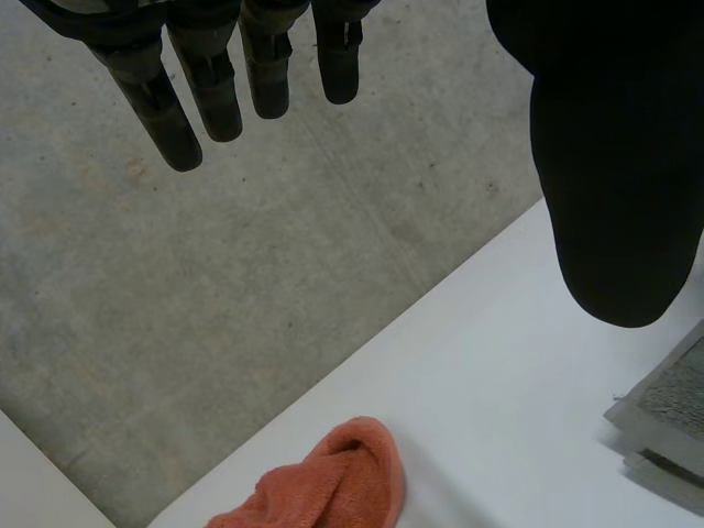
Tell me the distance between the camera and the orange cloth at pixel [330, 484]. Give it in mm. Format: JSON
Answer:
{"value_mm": 352}
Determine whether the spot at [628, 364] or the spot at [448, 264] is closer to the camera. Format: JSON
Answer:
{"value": "spot at [628, 364]"}
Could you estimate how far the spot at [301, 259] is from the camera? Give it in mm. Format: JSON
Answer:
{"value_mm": 667}
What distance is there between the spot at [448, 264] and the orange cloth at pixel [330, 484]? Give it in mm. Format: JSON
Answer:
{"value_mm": 466}
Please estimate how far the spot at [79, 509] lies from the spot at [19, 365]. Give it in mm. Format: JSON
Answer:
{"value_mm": 203}
